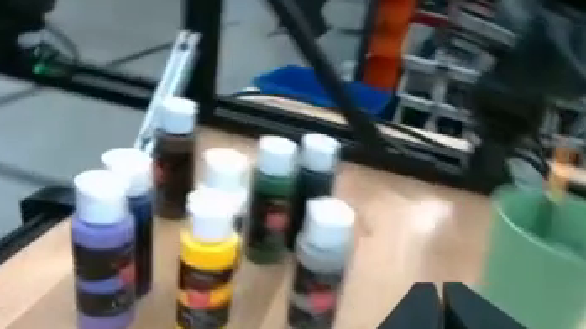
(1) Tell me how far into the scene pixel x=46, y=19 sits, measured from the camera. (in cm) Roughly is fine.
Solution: about 73 centimeters
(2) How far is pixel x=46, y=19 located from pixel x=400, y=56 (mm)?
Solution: about 1989 millimeters
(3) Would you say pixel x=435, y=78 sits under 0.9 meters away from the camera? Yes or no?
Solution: no
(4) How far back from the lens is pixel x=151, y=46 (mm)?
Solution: about 3427 millimeters
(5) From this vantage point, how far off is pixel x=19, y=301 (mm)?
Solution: about 375 millimeters
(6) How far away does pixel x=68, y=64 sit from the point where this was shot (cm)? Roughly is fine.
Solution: about 75 centimeters
